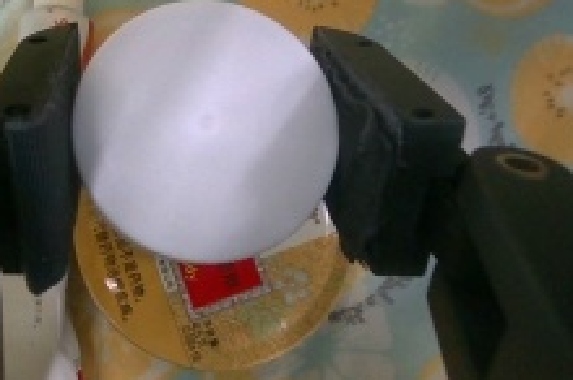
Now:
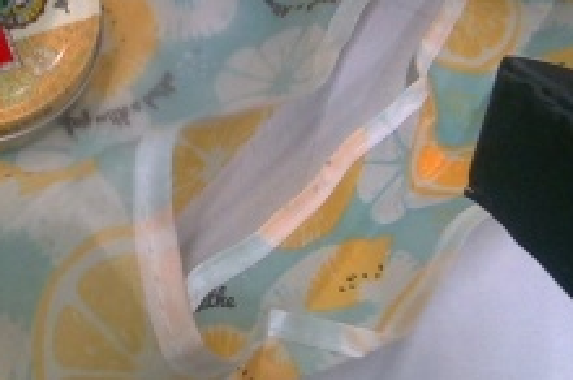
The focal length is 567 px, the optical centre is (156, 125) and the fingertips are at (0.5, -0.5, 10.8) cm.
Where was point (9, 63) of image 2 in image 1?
[258, 288]
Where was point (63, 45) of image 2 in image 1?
[315, 265]
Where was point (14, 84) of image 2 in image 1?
[265, 315]
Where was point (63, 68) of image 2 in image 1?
[317, 295]
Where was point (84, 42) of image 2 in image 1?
[335, 260]
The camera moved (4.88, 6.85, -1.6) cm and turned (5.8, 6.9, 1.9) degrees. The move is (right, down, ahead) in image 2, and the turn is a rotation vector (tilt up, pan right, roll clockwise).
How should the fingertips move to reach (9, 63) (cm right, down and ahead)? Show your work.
Same point in image 1: (258, 288)
Lens distortion: small
With the camera's turn undone = (258, 288) rotated by (-5.8, -6.9, -1.9) degrees = (197, 347)
Shift in y = 347 - 63 = 284 px
Pixels from centre = 347 - 125 = 222 px
Depth = (focal length * move down - pixels from centre * move ahead) / shift = (567 * 6.85 - 222 * (-1.6)) / 284 = (3883.95 - (-355.2)) / 284 = 4239.15 / 284 = 14.9 cm
Right of the camera = (x - centre x) * depth / focal length = (9 - 156) * 14.9 / 567 = -3.9 cm
Down from the camera = (y - centre y) * depth / focal length = (63 - 125) * 14.9 / 567 = -1.6 cm
From the fingertips = (right, down, depth) - fingertips = (-3.9, -1.6, 14.9) - (0.5, -0.5, 10.8) = (-4.4, -1.1, 4.1) cm
Would the fingertips close on that exact spot? no
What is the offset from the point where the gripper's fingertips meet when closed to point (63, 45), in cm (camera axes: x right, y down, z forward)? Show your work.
Same point in image 1: (315, 265)
Lens distortion: small
With the camera's turn undone = (315, 265) rotated by (-5.8, -6.9, -1.9) degrees = (252, 319)
Shift in y = 319 - 45 = 274 px
Pixels from centre = 319 - 125 = 194 px
Depth = (focal length * move down - pixels from centre * move ahead) / shift = (567 * 6.85 - 194 * (-1.6)) / 274 = (3883.95 - (-310.4)) / 274 = 4194.35 / 274 = 15.3 cm
Right of the camera = (x - centre x) * depth / focal length = (63 - 156) * 15.3 / 567 = -2.5 cm
Down from the camera = (y - centre y) * depth / focal length = (45 - 125) * 15.3 / 567 = -2.2 cm
From the fingertips = (right, down, depth) - fingertips = (-2.5, -2.2, 15.3) - (0.5, -0.5, 10.8) = (-3.0, -1.7, 4.5) cm
Would the fingertips close on that exact spot? no
